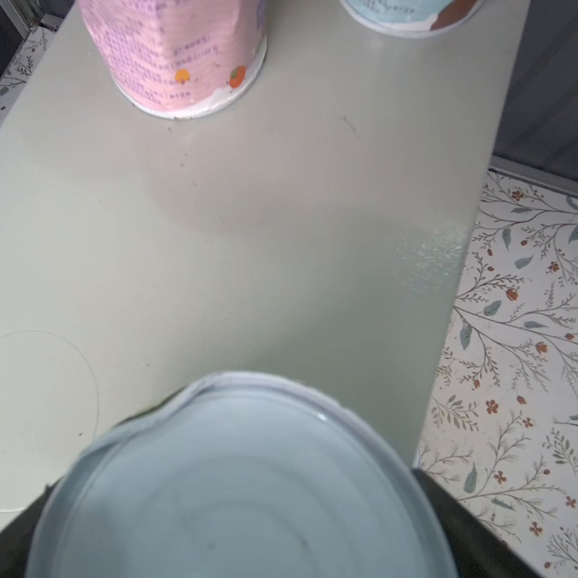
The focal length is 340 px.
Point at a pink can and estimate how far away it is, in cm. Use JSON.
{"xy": [181, 51], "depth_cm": 12.6}
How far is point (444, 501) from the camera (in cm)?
7.8
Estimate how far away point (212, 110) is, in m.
0.154
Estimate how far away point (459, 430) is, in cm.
44.3
